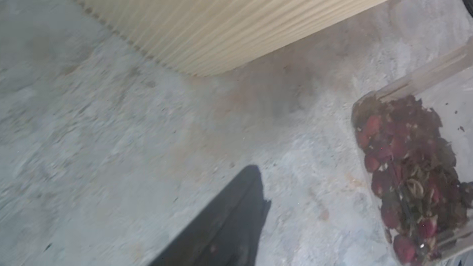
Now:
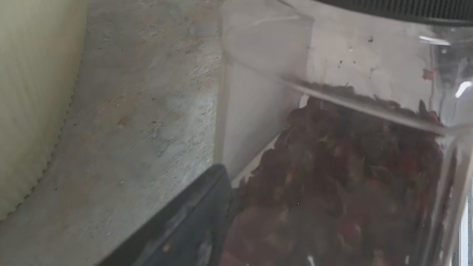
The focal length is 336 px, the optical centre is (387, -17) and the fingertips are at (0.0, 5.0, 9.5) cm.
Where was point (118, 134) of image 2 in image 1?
[279, 75]
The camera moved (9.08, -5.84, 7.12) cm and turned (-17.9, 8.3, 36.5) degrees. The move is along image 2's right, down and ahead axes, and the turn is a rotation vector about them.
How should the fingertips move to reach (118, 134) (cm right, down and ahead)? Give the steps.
Match in image 1: (279, 75)
Lens distortion: small
With the camera's turn undone = (279, 75) rotated by (17.9, -8.3, -36.5) degrees = (278, 36)
Parallax in x = 278 - 118 = 160 px
Pixels from centre = 278 - 387 = -109 px
Depth = (focal length · move right - pixels from centre · move ahead) / parallax = (336 · 9.08 - (-109) · 7.12) / 160 = (3050.88 - (-776.08)) / 160 = 3826.96 / 160 = 23.9 cm
Right of the camera ≈ -19.1 cm
Down from the camera ≈ 10.0 cm
From the fingertips = (right, down, depth) - fingertips = (-19.1, 10.0, 23.9) - (0.0, 5.0, 9.5) = (-19.1, 5.0, 14.4) cm
If I closed now, would that point be between the fingertips? no
